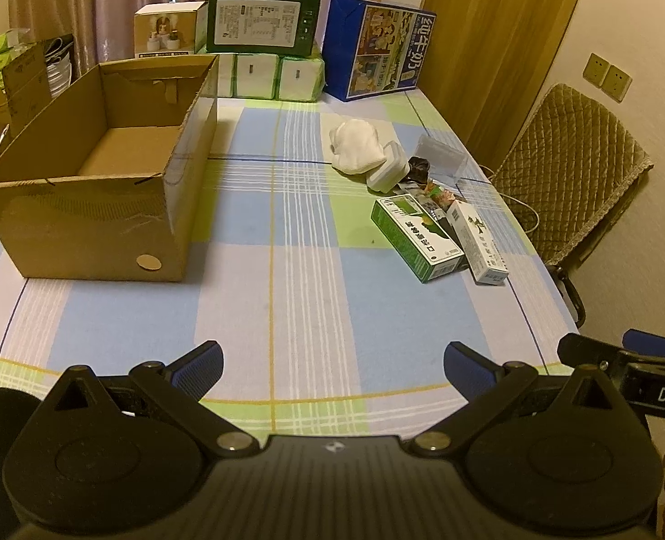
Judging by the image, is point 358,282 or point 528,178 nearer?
point 358,282

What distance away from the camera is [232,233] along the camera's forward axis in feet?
1.232

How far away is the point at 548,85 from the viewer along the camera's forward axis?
83.1 centimetres

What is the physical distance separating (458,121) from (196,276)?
961mm

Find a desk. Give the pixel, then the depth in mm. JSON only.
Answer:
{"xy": [298, 319], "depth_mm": 319}

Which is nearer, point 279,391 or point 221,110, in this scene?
point 279,391

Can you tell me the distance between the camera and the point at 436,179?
20.73 inches

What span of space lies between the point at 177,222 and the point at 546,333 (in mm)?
433

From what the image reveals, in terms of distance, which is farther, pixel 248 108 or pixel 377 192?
pixel 248 108

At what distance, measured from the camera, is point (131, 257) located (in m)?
0.276

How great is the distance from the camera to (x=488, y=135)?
101.7 cm

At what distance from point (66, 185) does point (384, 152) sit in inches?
15.65

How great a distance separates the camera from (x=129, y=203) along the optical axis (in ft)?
0.755

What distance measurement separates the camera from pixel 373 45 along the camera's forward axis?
587 mm

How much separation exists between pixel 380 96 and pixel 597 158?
23.69 inches

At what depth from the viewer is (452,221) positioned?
1.467ft

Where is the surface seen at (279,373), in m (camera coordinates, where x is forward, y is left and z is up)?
(0.280, 0.046, -0.089)

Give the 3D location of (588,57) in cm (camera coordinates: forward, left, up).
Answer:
(63.9, -77.0, 63.3)
